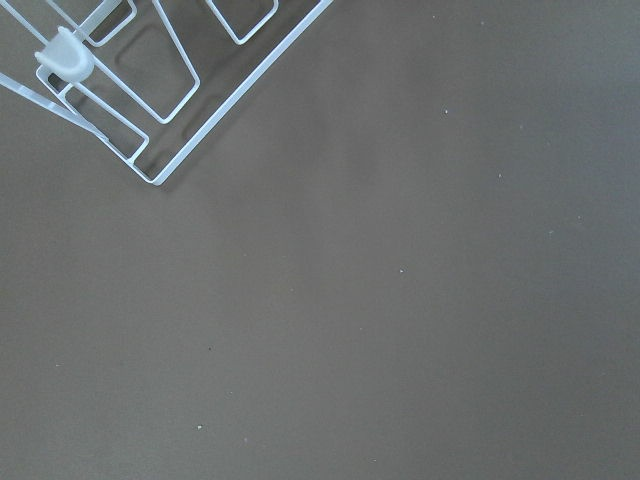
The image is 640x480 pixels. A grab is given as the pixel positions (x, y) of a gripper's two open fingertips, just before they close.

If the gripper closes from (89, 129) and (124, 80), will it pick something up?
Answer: No

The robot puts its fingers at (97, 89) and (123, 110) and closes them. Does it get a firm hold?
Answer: No

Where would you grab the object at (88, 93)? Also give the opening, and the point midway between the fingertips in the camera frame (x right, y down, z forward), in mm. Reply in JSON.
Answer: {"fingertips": [[80, 107], [111, 130]], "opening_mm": 25, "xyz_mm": [-144, -79, 297]}

